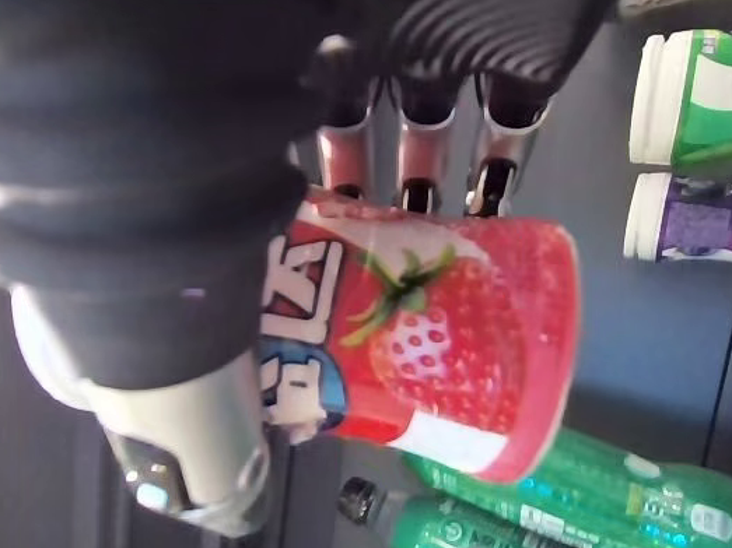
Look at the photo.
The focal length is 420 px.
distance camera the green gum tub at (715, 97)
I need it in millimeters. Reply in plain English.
The green gum tub at (715, 97) is at a depth of 207 mm.
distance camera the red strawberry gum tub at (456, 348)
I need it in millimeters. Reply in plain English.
The red strawberry gum tub at (456, 348) is at a depth of 93 mm.
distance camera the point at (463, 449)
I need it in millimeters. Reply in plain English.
The point at (463, 449) is at a depth of 98 mm.
